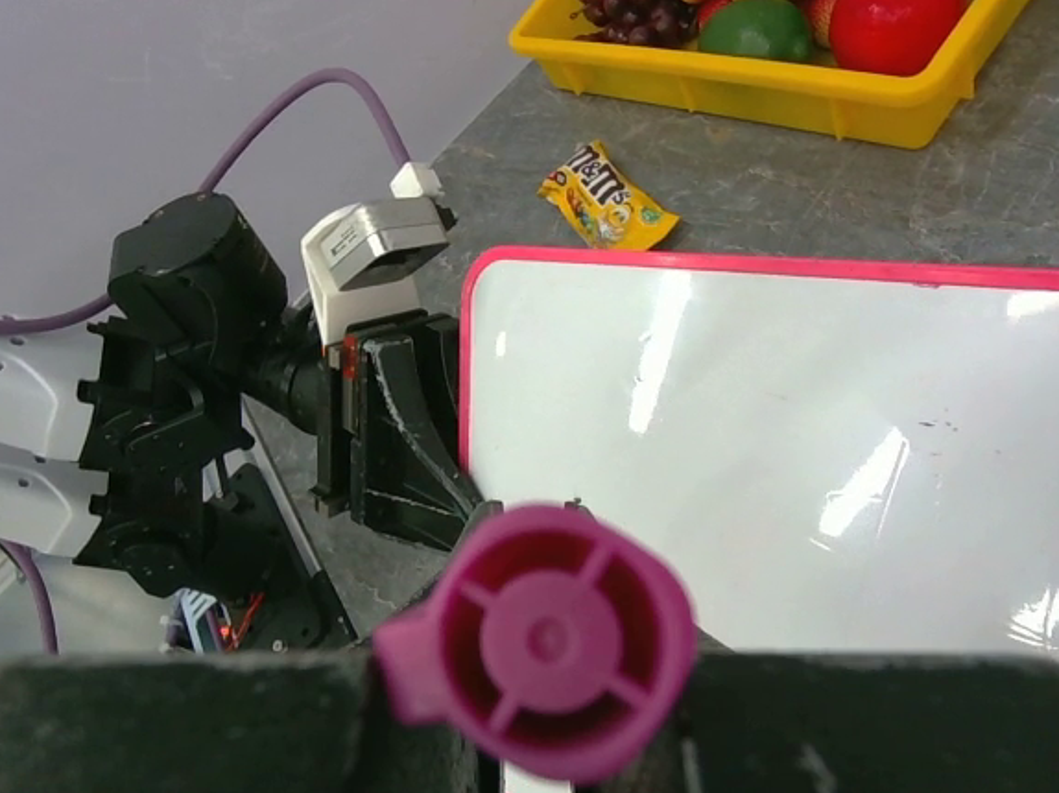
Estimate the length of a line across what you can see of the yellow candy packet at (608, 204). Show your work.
Actual size ≈ 5.2 cm
Edge pixels: (579, 235), (629, 183)
Size in the image = √((629 − 579)² + (235 − 183)²) = 72 px
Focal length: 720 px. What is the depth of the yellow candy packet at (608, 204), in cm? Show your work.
Distance from the camera = focal length × actual size ÷ size in the image = 720 × 5.2 ÷ 72 = 52.0 cm
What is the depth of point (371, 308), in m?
0.328
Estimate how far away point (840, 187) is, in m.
0.460
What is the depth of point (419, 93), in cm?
72.1
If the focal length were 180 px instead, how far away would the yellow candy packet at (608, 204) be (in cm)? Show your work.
Distance from the camera = focal length × actual size ÷ size in the image = 180 × 5.2 ÷ 72 = 13.0 cm
